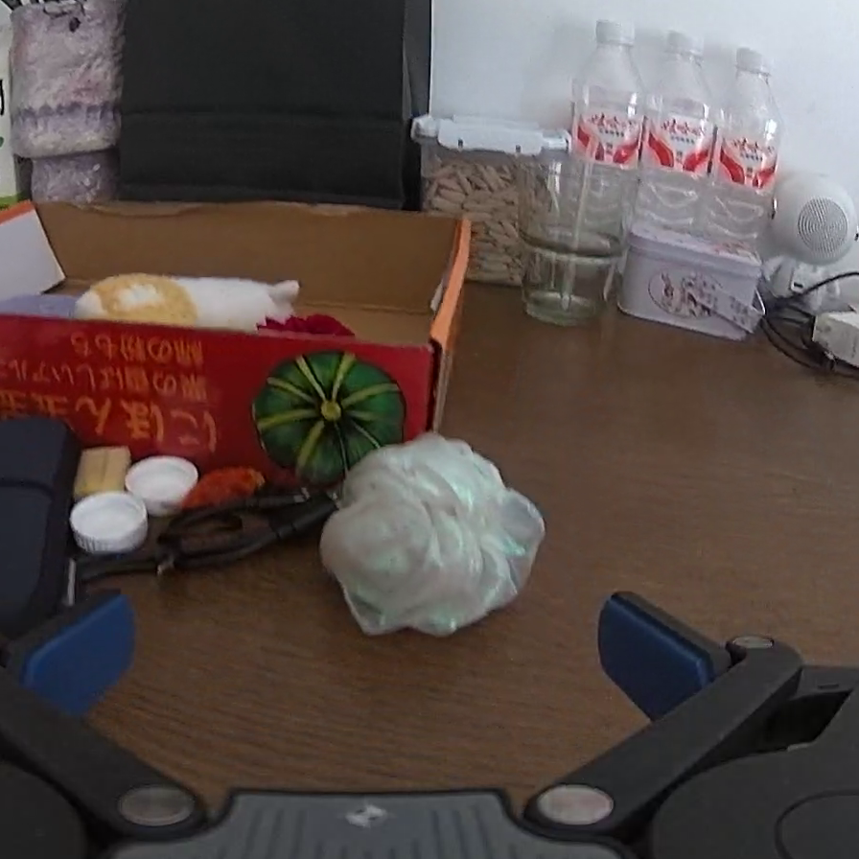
If the bottle at (736, 213) stays put and the white cap at (107, 521) is nudged so they separate, which way is the white cap at (107, 521) nudged, right or left, as the camera sees it?
left
Is the claim 'the white cap at (107, 521) is nearer the camera than the bottle at (736, 213)' true?
yes
Tearing strips off a print of this image starting at its top, which of the white cap at (107, 521) or the bottle at (736, 213) is torn away first?
the bottle
Does a rightward nudge carry the black paper bag at (278, 14) away from the centre or toward the centre of the image?
toward the centre
